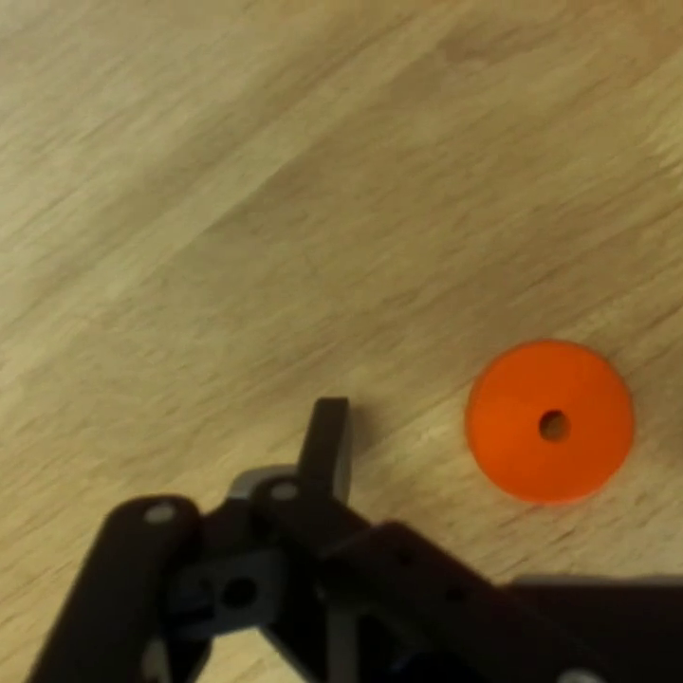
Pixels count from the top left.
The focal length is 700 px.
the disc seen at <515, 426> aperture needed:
3.7 cm
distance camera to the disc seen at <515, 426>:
15.4 cm
